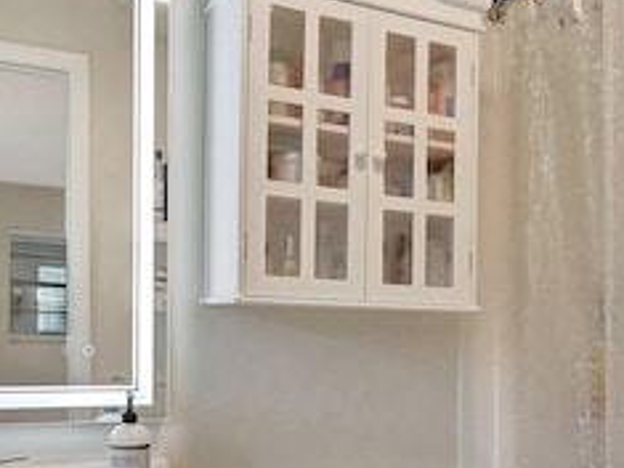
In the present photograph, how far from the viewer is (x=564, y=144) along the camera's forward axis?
172cm

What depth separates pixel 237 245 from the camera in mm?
1461

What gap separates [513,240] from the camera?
72.3 inches

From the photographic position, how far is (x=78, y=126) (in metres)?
1.59

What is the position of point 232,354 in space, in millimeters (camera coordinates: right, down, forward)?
(-164, 257, 1608)

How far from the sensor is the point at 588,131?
1.63 meters

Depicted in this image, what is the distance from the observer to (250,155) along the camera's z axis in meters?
1.49

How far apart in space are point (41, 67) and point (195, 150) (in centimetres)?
33

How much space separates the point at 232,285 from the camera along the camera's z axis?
146 centimetres

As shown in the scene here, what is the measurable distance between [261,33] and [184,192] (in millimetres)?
351

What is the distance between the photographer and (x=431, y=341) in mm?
1802

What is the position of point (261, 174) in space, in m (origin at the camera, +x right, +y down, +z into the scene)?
(-0.09, -0.11, 1.49)

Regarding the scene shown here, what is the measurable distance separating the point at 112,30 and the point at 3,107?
26 centimetres

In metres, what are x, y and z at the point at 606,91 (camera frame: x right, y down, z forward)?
(0.59, -0.28, 1.54)

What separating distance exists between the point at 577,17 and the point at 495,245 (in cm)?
54

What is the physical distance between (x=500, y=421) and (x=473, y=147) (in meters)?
0.65

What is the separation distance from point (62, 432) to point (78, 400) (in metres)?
0.07

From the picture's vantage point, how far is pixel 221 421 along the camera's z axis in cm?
158
